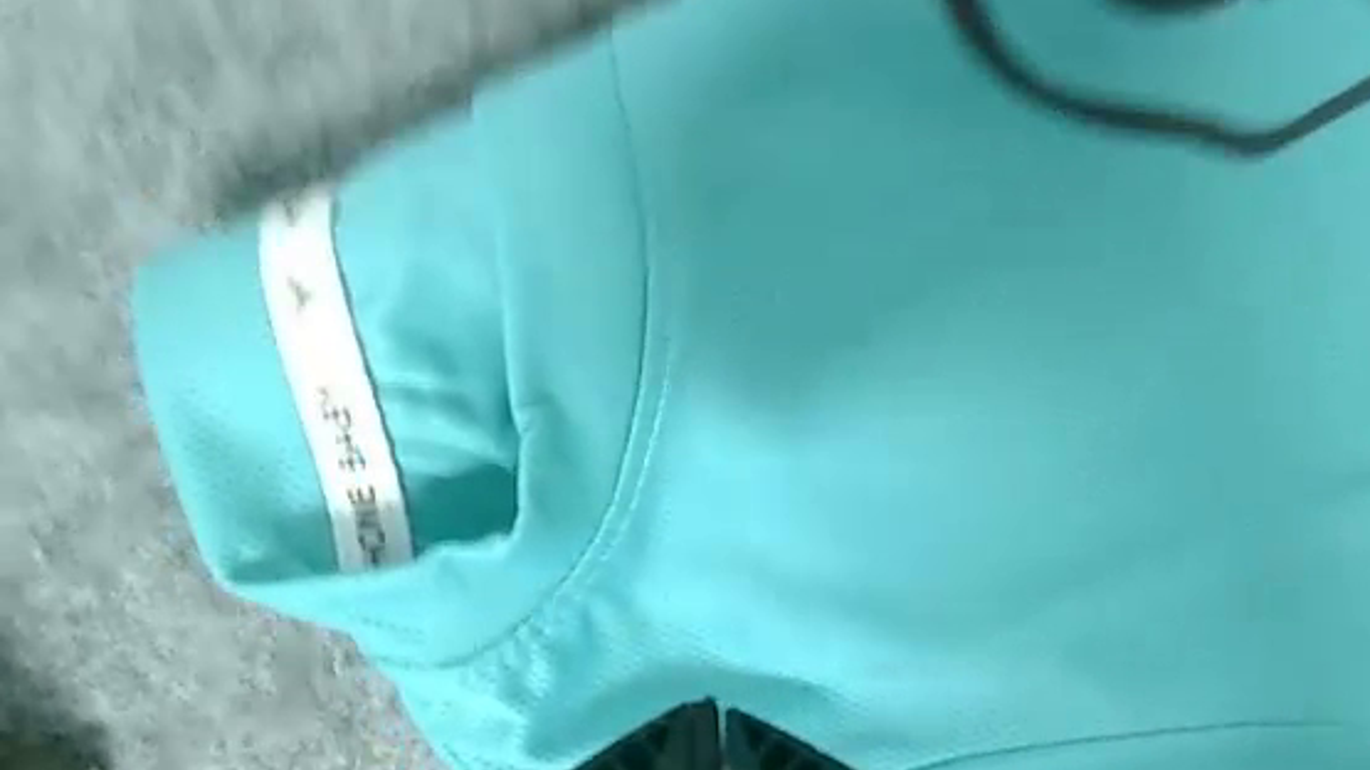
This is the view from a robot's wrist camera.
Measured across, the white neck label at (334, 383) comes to 0.4 inches.
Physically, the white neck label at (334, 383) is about 2.0 inches in length.
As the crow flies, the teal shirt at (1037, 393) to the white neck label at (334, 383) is 3.9 inches.
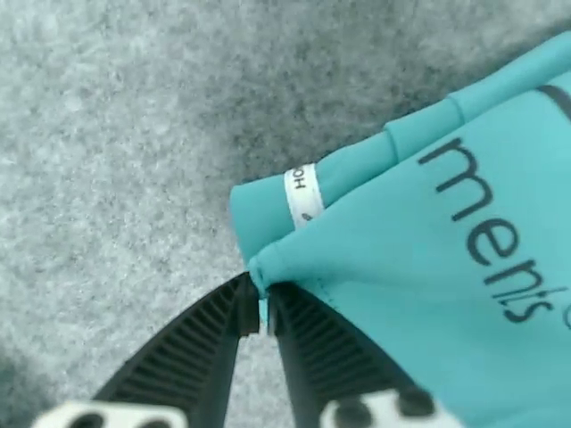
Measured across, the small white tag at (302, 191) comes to 0.4 inches.
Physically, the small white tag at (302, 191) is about 0.6 inches in length.
